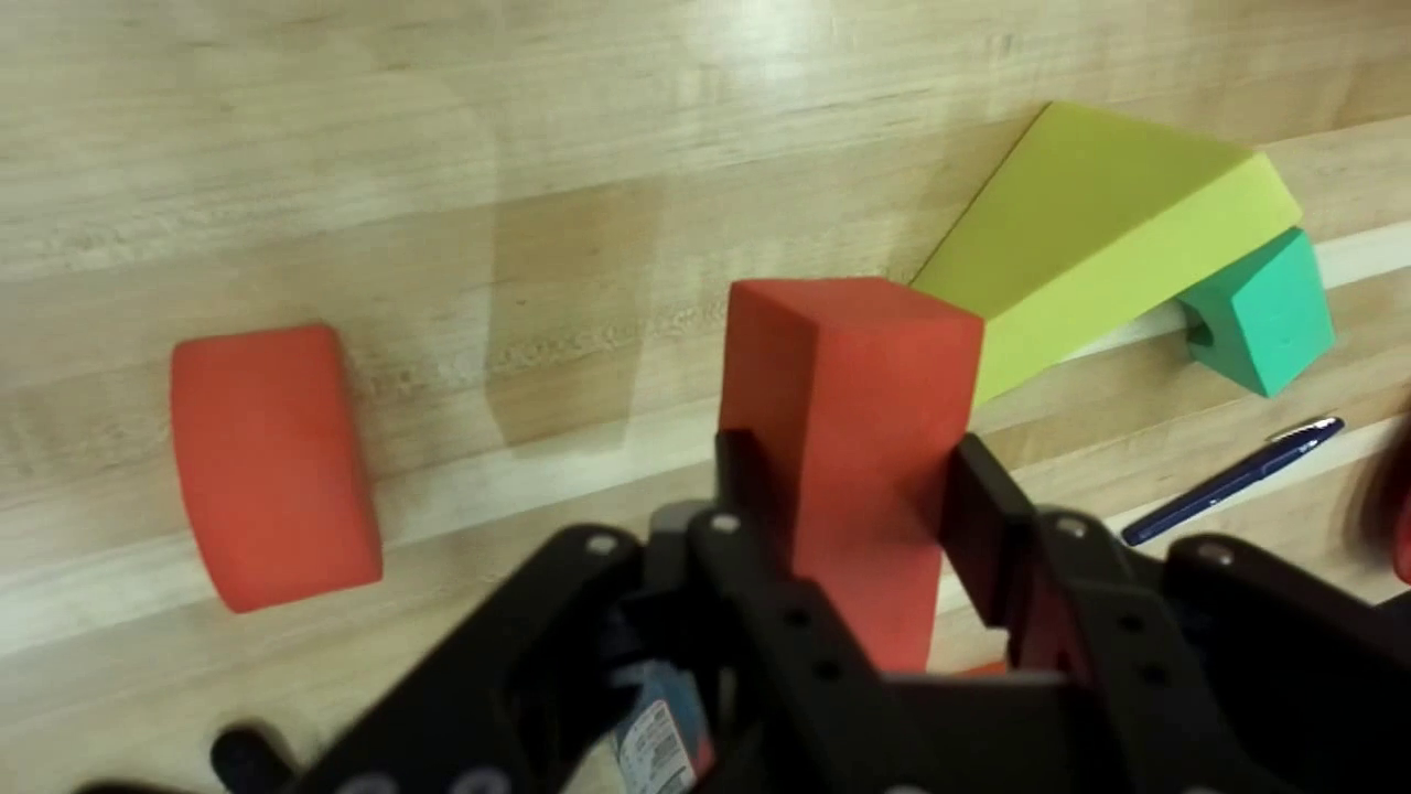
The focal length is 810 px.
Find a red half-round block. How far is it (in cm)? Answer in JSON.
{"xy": [277, 468], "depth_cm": 19.6}
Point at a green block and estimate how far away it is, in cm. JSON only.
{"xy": [1263, 315], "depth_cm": 30.8}
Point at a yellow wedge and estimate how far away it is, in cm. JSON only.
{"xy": [1112, 243], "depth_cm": 23.1}
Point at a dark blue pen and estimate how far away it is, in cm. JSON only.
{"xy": [1232, 481], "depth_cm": 42.6}
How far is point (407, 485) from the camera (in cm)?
24.9
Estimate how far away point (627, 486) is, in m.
0.282
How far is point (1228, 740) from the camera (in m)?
0.076
